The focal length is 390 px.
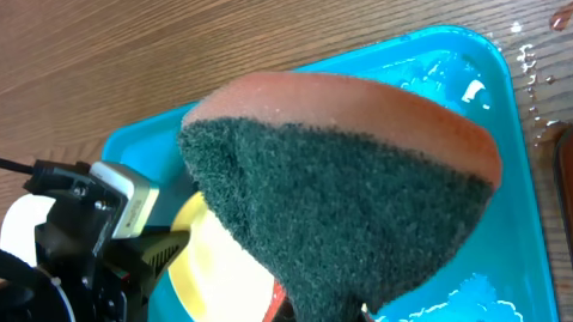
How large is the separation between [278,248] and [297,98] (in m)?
0.027

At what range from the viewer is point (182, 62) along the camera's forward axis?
395mm

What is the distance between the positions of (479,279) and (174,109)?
0.315m

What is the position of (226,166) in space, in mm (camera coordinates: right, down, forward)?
(-11, 1, 72)

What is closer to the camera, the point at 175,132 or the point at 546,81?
the point at 546,81

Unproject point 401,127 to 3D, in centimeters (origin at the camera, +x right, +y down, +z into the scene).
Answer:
(1.9, -0.5, 6.2)

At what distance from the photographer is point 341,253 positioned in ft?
0.224

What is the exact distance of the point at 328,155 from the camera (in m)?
0.063

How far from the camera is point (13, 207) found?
51.8cm

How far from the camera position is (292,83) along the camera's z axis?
69 millimetres

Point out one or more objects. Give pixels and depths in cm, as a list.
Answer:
- sponge (346,183): 6.4 cm

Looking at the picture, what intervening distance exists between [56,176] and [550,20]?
1.093ft

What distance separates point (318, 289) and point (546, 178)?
256 mm

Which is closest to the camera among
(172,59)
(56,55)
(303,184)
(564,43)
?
(303,184)

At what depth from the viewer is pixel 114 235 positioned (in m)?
0.257

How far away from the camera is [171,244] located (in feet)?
1.089

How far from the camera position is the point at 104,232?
255 mm

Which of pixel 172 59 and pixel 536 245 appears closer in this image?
pixel 536 245
